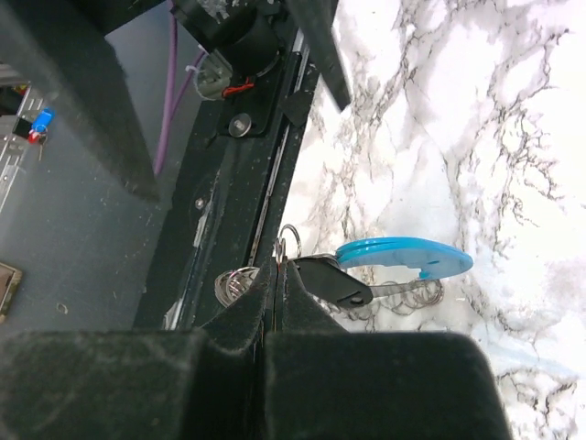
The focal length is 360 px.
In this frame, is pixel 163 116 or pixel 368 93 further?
pixel 163 116

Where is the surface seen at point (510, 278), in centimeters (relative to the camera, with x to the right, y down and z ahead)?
(15.9, 4.2, 26.4)

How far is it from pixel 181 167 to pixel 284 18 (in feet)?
0.719

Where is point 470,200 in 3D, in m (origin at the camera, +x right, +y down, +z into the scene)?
(0.142, -0.018, 0.291)

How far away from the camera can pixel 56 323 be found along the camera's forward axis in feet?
1.519

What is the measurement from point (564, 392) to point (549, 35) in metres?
0.279

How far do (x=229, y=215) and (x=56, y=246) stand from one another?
0.971 ft

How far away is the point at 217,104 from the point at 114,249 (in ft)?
0.735

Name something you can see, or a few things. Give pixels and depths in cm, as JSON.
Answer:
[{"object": "black-headed key", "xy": [336, 281], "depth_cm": 16.3}]

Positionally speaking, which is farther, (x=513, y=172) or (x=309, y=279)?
(x=513, y=172)

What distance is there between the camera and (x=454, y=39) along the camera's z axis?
0.335 meters

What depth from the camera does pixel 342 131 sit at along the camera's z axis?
36.0 centimetres

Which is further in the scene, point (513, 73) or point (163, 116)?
point (163, 116)

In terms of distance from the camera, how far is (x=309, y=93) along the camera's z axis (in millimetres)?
396

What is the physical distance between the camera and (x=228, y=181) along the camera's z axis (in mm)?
405

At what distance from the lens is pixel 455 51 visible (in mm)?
331

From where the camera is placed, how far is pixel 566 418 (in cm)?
23.0

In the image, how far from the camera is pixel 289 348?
0.033 meters
